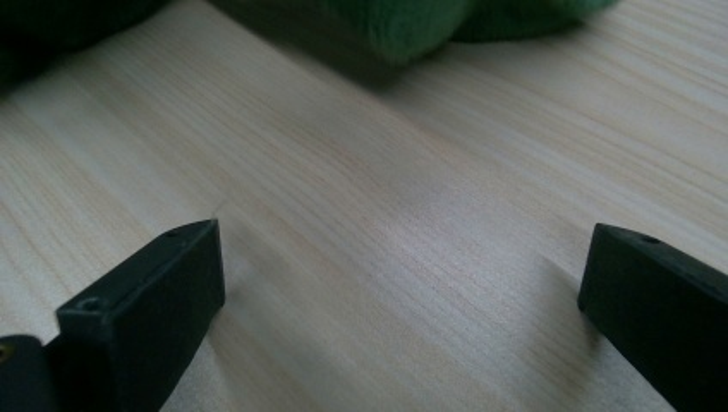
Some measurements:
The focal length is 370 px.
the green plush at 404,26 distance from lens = 114 mm
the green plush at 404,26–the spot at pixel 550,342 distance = 98 mm
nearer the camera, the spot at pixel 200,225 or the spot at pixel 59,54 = the spot at pixel 200,225
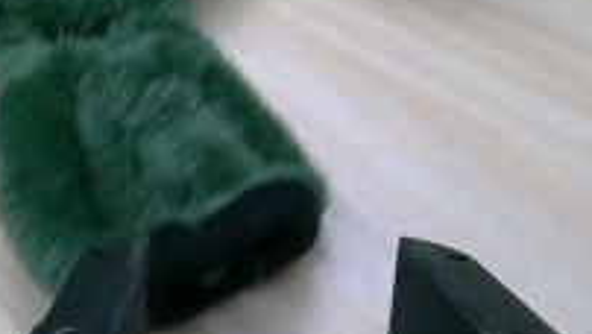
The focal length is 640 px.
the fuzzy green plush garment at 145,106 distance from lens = 148 mm
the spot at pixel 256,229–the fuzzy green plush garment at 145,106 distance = 46 mm
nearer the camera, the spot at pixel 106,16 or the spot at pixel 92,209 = the spot at pixel 92,209
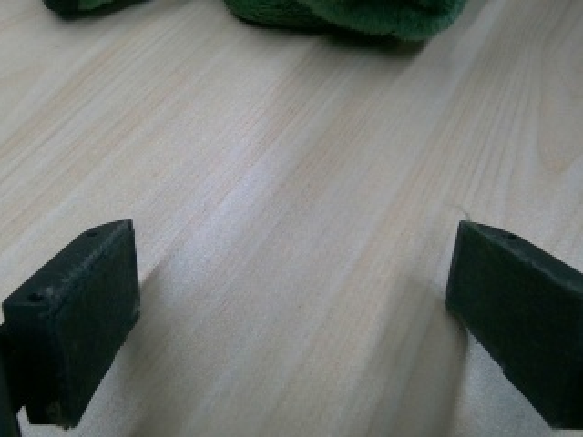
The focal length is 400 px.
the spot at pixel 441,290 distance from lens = 107 mm
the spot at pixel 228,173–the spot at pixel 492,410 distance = 90 mm
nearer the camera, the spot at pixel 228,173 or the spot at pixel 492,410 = the spot at pixel 492,410
